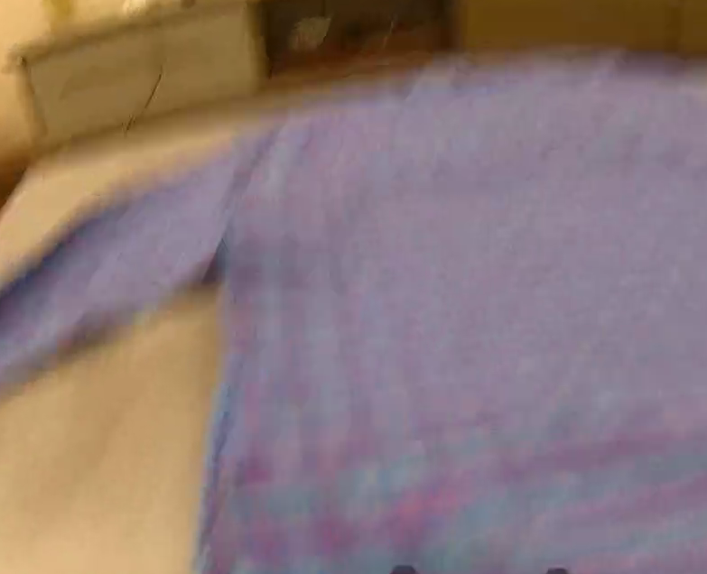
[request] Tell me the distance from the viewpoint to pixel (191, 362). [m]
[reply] Approximately 0.310 meters
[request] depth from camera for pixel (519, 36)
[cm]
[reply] Approximately 157.1 centimeters
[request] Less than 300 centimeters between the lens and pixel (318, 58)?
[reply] Yes
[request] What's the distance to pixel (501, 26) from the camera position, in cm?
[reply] Approximately 155.7 centimeters
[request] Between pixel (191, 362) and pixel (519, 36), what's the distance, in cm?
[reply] Approximately 150.2 centimeters
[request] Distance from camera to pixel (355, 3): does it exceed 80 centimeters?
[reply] Yes
